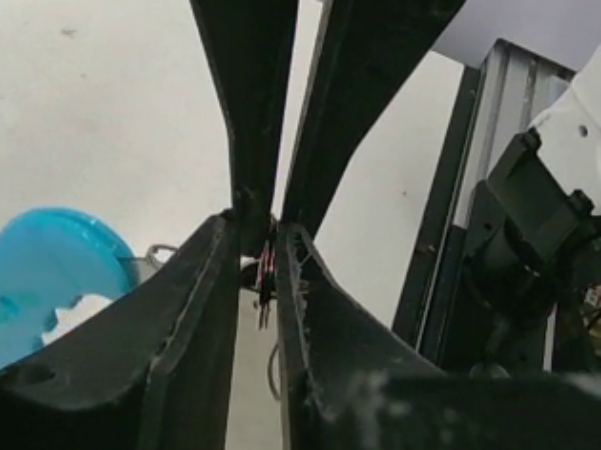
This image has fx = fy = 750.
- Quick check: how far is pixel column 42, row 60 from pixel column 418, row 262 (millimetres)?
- 323mm
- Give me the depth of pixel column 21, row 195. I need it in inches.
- 19.2in
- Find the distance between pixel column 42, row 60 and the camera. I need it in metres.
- 0.564m
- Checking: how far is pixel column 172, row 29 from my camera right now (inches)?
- 24.7in
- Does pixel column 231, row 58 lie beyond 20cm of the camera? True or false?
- false
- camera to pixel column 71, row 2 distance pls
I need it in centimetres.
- 61.2cm
